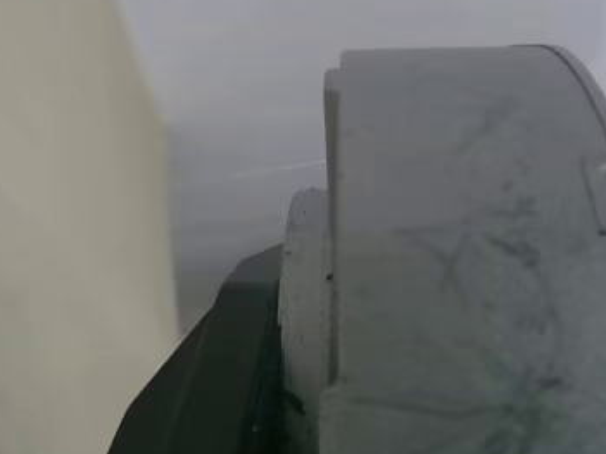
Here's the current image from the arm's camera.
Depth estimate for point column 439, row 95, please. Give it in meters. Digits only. 0.074
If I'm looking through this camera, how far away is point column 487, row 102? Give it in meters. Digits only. 0.073
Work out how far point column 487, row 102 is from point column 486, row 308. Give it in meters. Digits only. 0.025
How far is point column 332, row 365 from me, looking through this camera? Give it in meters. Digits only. 0.062
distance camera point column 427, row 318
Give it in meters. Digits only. 0.061
